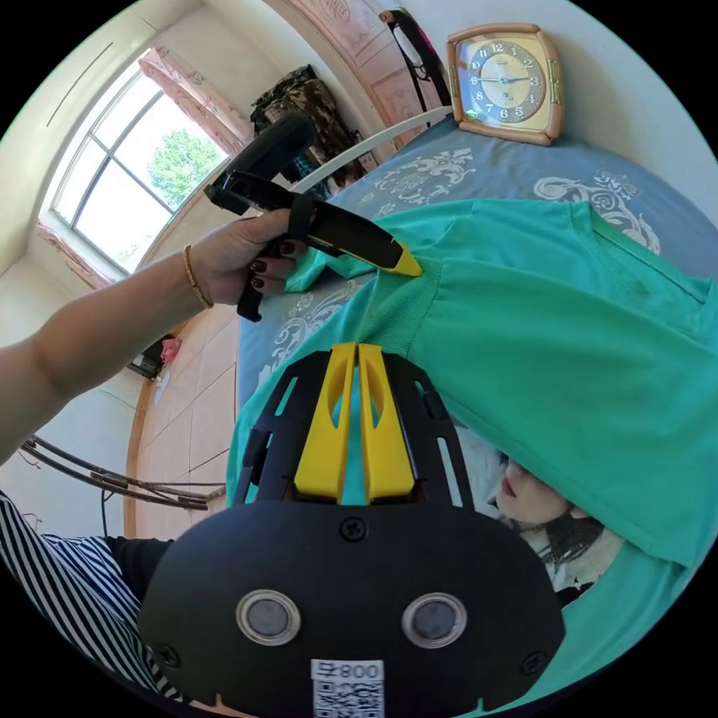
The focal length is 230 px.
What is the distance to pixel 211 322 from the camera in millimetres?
2084

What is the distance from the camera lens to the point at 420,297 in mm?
219

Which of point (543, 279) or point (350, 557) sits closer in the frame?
point (350, 557)

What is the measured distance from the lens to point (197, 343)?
2.053 meters

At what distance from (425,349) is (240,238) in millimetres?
182

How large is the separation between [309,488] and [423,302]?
200 mm

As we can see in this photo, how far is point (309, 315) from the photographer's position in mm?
337

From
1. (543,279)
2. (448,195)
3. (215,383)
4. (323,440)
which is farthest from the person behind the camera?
(215,383)

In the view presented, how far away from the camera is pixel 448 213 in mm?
274

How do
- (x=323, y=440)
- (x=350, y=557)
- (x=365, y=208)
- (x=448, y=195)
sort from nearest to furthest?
(x=350, y=557)
(x=323, y=440)
(x=448, y=195)
(x=365, y=208)

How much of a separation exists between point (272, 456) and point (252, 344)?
356 millimetres

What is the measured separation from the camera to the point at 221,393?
138.0 centimetres

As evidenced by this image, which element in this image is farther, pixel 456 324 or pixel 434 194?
pixel 434 194

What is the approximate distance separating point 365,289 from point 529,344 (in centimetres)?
19.5

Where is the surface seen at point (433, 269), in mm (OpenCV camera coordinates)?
(78, -93, 221)

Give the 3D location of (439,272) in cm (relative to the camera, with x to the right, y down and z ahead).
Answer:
(8.4, -8.9, 21.9)

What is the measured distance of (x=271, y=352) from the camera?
1.115 feet

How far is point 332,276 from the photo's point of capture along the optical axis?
35.5 centimetres

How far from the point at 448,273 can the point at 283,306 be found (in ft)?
0.932

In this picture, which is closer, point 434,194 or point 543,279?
point 543,279

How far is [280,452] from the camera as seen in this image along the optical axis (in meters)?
0.067

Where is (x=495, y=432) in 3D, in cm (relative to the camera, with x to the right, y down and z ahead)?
(10.2, 5.5, 14.8)

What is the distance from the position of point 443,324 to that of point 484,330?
38mm
